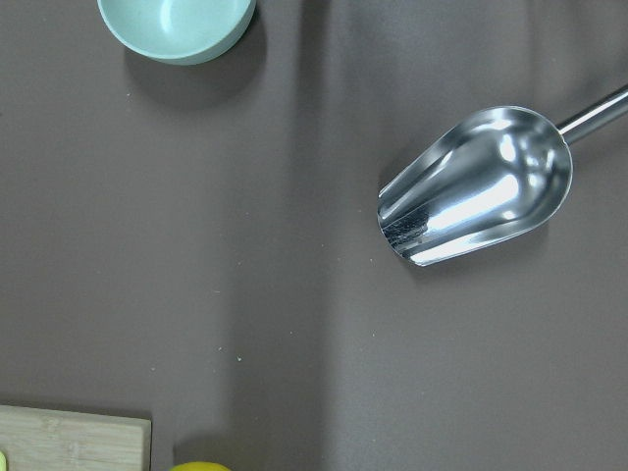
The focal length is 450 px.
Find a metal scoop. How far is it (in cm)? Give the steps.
Position in the image: (494, 179)
Edges: (488, 109), (527, 230)
Size in the image = sqrt((527 - 488)^2 + (230 - 109)^2) = 127 px
Physical size ≈ 9.7 cm
Distance from the camera = focal length * physical size / size in the image = 450 * 9.7 / 127 = 34.4 cm
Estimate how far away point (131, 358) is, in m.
0.408
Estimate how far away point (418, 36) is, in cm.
39.2
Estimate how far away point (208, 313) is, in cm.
40.2
